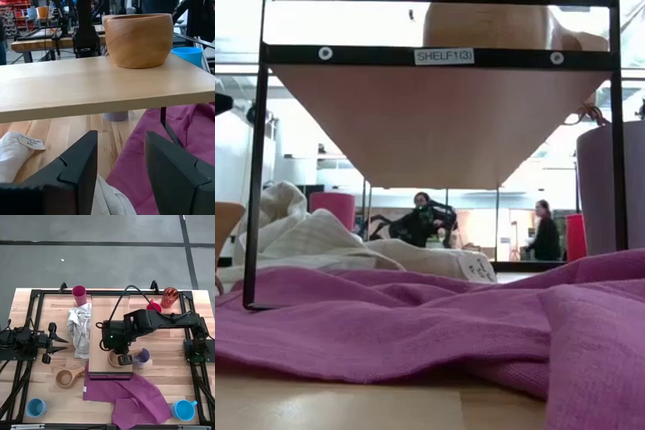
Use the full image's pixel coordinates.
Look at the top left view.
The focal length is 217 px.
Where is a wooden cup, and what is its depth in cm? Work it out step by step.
Pixel: (138, 39)
Endpoints: (106, 42), (173, 39)
Apparent size = √((173 - 106)² + (42 - 39)²) = 67 px
Physical size ≈ 9.1 cm
Depth = focal length × physical size / apparent size = 217 × 9.1 / 67 = 29.5 cm
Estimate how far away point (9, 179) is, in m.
0.290
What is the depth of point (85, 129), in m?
0.436
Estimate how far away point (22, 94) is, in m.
0.241
